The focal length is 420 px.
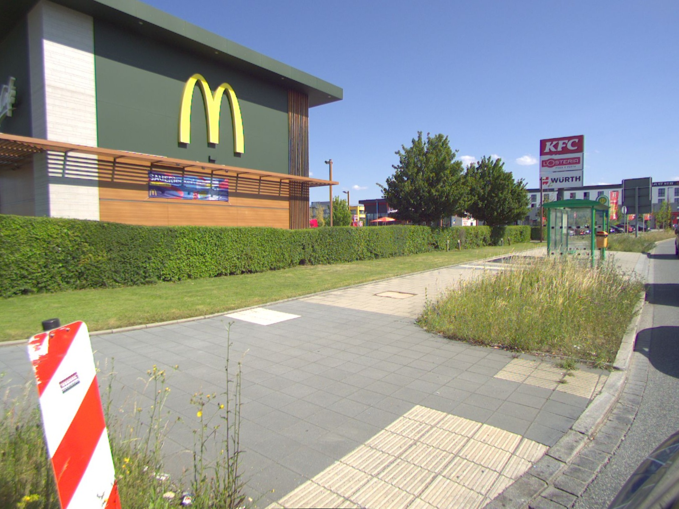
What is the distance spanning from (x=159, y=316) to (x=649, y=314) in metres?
9.31

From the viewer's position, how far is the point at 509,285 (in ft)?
28.3

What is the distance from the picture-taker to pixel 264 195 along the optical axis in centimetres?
2138

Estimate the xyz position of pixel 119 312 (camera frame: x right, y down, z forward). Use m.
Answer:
(-3.72, 0.95, 6.98)

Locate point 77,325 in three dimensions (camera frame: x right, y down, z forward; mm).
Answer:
(-3911, 1016, 6140)

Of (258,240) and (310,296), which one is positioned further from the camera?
(258,240)

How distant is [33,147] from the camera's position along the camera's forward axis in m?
13.1

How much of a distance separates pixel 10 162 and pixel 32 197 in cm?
279

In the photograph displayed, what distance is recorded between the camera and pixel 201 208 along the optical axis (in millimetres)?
18414

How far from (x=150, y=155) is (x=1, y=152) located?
4.81 m

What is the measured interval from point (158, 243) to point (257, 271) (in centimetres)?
349

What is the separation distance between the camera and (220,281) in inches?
435

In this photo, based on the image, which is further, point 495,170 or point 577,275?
point 495,170

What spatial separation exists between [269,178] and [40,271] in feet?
44.9

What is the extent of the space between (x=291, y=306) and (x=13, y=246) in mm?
5964

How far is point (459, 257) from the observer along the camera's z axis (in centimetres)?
1925

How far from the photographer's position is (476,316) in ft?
21.3

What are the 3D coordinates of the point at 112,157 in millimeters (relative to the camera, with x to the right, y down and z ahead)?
(-8472, -3491, 15323)

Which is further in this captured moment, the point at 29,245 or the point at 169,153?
the point at 169,153

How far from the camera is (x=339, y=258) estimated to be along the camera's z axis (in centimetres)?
1656

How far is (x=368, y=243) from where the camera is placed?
59.2ft

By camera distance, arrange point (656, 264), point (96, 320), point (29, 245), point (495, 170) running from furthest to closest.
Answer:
point (495, 170)
point (656, 264)
point (29, 245)
point (96, 320)

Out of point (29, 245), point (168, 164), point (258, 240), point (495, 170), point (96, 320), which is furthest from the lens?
point (495, 170)
